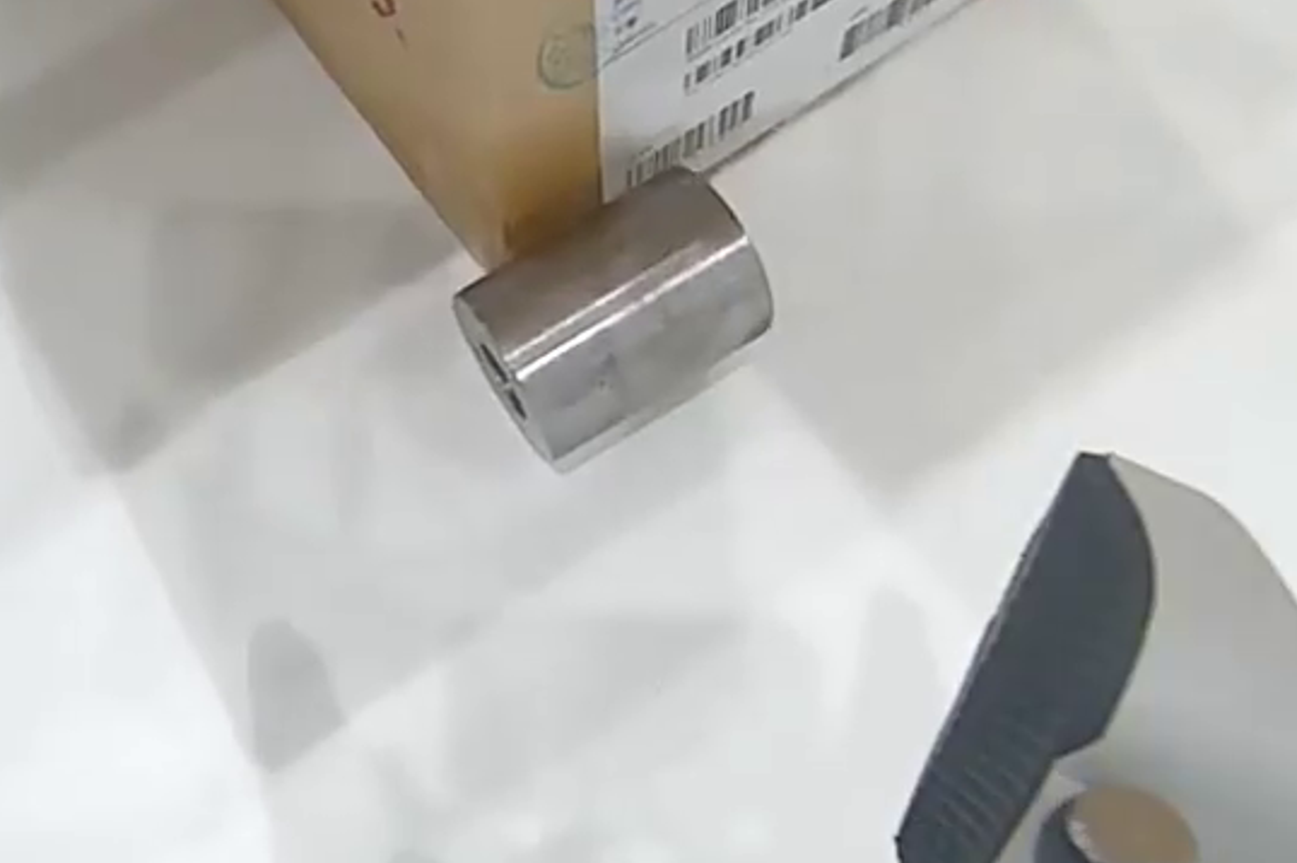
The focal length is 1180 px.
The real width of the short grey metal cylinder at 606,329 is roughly 40 millimeters.
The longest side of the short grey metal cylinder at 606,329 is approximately 58 millimeters.
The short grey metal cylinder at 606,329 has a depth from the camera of 225 millimeters.
